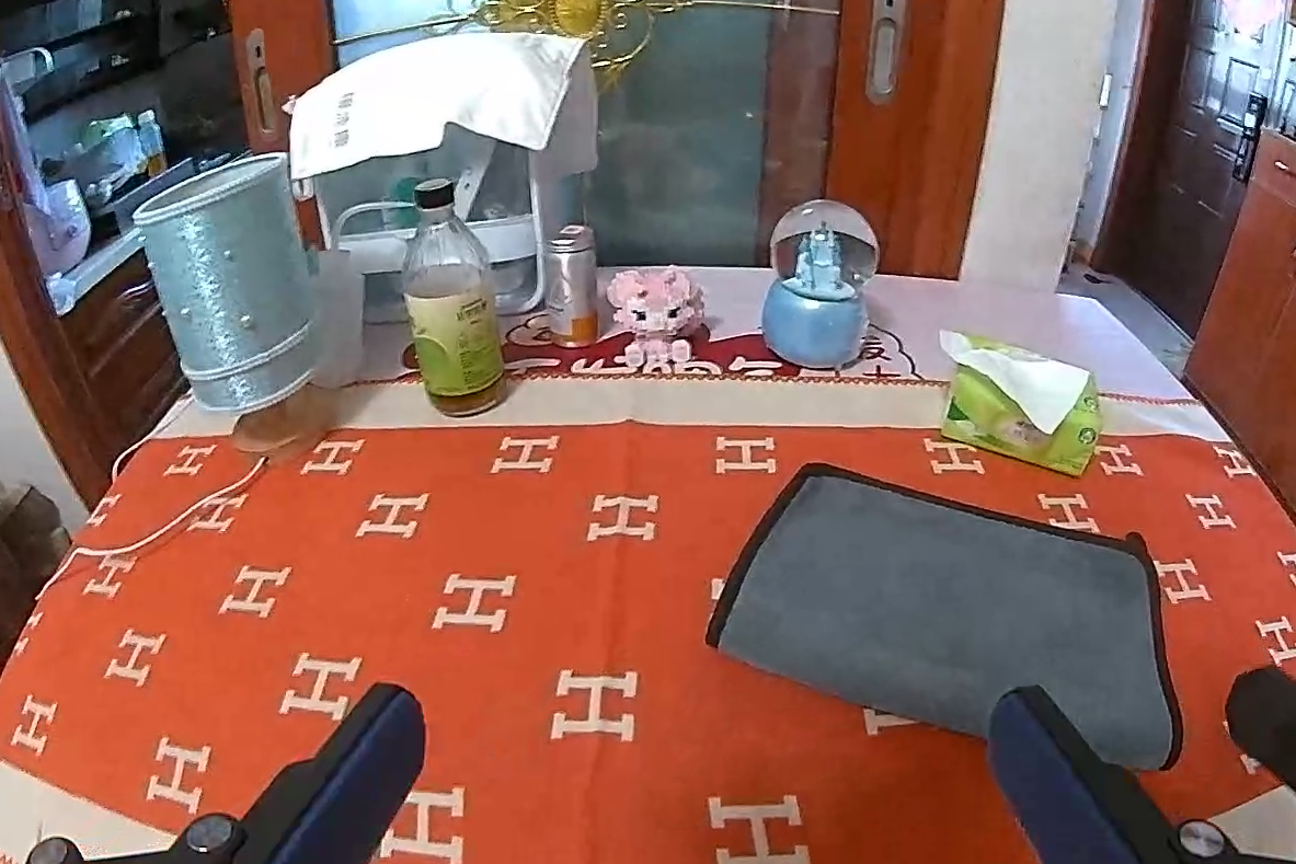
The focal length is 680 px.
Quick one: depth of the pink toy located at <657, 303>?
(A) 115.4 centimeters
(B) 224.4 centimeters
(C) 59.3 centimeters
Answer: (C) 59.3 centimeters
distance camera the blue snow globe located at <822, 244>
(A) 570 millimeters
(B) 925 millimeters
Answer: (A) 570 millimeters
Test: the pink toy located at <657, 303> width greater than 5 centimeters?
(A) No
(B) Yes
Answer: (B) Yes
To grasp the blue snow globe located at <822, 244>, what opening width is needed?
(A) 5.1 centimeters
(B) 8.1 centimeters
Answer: (B) 8.1 centimeters
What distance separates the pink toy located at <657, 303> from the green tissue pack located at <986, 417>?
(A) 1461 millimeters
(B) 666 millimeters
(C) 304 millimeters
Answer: (C) 304 millimeters
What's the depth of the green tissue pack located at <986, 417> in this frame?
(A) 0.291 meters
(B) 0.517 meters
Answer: (B) 0.517 meters
